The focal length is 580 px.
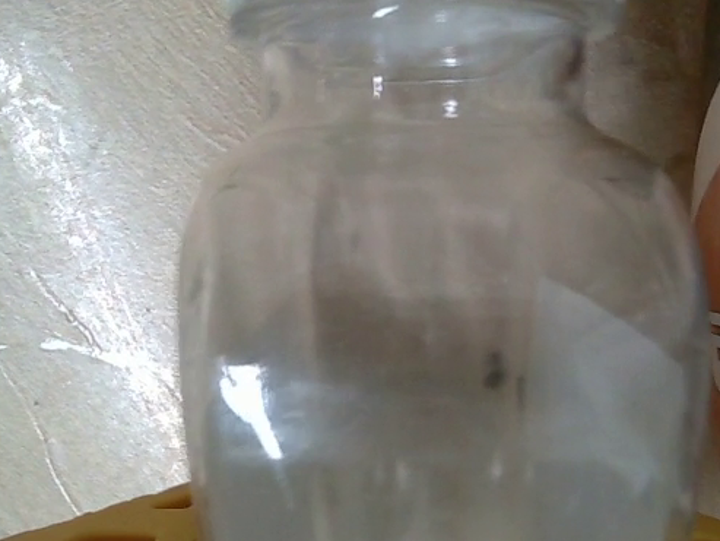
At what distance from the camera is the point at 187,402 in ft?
0.342

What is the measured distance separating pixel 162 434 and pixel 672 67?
11.2 centimetres

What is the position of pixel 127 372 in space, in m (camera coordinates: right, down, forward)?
(-0.042, 0.019, 0.107)

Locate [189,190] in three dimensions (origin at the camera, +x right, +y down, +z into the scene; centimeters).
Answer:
(-2.9, -1.3, 10.0)

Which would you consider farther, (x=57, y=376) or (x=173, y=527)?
(x=57, y=376)

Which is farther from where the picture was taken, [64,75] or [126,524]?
[64,75]

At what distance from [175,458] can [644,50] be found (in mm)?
111

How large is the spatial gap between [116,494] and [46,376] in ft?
0.087

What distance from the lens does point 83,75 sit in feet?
0.315

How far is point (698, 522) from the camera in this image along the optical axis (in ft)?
0.228

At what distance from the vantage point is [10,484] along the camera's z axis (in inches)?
4.40

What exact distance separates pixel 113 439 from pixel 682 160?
116 mm

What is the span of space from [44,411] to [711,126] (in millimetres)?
119

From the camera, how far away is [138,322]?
0.105 metres

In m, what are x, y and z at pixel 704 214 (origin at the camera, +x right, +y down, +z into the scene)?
(0.047, -0.008, 0.075)

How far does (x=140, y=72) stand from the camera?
0.096m

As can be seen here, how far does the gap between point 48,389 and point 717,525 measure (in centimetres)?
11.0

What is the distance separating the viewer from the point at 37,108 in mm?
97

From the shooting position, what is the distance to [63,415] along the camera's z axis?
0.109 meters

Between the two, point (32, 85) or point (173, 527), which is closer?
point (173, 527)

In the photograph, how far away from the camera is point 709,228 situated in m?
0.074
